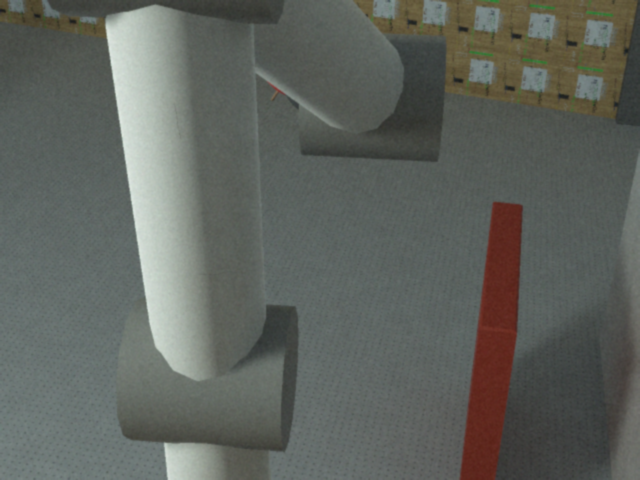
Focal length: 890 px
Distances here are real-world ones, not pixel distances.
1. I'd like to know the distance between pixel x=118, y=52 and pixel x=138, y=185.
6.4 centimetres
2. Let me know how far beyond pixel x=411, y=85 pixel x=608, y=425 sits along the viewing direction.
137.9 centimetres
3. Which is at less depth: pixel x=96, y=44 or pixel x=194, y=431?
Pixel x=194, y=431
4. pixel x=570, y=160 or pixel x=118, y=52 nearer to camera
Pixel x=118, y=52
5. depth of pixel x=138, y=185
39.9 centimetres
